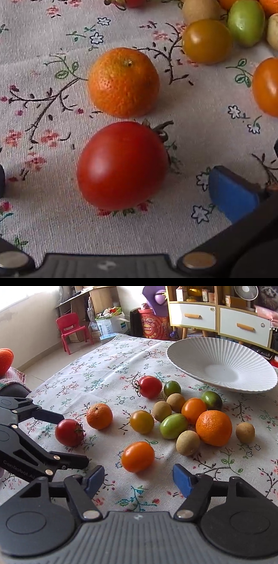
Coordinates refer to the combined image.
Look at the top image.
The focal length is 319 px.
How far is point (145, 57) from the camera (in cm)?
16.1
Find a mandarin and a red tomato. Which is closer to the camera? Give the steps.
Mandarin: pixel (123, 81), depth ≈ 15.1 cm
Red tomato: pixel (122, 164), depth ≈ 11.8 cm
Comparison: 11.8 < 15.1
Closer: red tomato
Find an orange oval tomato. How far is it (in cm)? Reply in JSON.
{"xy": [276, 87], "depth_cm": 15.6}
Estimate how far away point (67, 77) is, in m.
0.186
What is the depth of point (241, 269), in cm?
5.4
